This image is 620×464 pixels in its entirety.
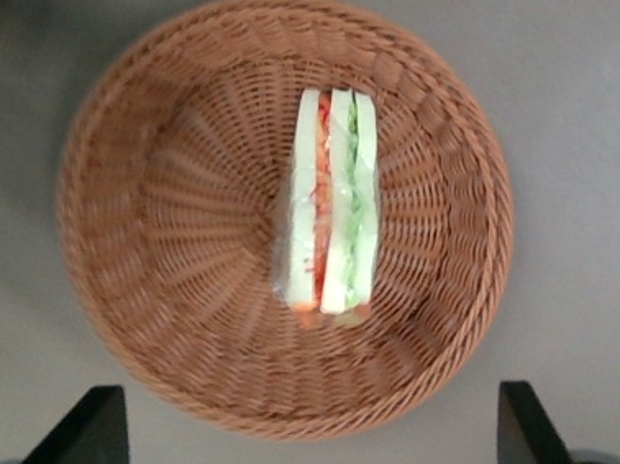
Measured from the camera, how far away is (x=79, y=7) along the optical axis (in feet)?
1.503

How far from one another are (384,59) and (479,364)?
0.775 feet

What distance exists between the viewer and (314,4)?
0.381m

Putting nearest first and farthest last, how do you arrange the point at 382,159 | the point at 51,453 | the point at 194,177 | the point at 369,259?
1. the point at 51,453
2. the point at 369,259
3. the point at 382,159
4. the point at 194,177

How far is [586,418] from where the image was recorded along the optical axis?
0.466 metres

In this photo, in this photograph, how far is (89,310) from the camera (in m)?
0.453

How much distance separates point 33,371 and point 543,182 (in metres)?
0.416

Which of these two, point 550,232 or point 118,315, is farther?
point 118,315

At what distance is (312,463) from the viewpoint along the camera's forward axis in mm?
513

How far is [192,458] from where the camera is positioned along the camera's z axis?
531mm

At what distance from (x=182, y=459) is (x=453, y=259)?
0.272 metres

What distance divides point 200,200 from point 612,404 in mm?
338

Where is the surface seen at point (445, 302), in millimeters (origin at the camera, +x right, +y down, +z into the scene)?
(94, 48, 436)

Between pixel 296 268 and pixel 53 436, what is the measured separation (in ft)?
0.735

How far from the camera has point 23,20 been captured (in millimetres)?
468

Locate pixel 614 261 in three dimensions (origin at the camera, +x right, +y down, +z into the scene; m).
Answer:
(0.217, 0.022, 0.434)

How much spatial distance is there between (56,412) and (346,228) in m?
0.319

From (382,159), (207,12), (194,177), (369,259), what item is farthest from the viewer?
(194,177)

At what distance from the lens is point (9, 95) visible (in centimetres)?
48.3

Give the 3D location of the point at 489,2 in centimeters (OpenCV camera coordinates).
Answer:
(12.0, -15.5, 40.7)

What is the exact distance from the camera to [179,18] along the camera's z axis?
39.1cm

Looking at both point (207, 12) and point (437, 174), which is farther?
point (437, 174)

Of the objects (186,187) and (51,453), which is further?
(186,187)
